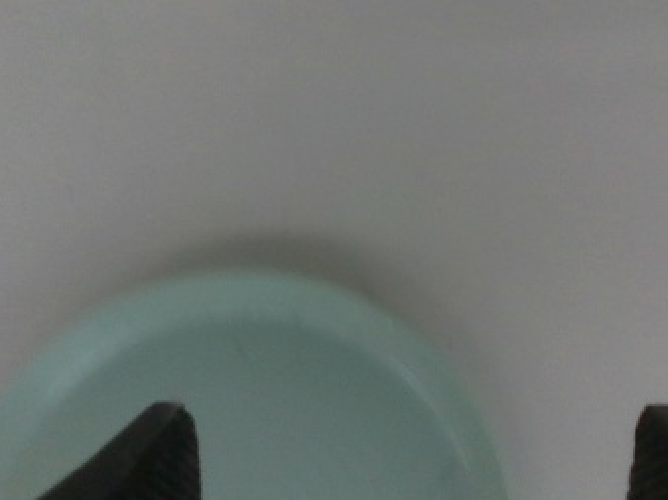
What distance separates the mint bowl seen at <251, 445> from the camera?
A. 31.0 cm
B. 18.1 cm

A

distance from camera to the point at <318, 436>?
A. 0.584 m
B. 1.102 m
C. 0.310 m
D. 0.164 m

C

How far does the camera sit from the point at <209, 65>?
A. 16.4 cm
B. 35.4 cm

B

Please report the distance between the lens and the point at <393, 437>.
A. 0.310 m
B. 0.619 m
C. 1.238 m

A

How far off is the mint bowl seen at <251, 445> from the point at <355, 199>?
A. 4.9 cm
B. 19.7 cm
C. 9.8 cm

C

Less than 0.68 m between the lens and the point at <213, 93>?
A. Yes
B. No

A

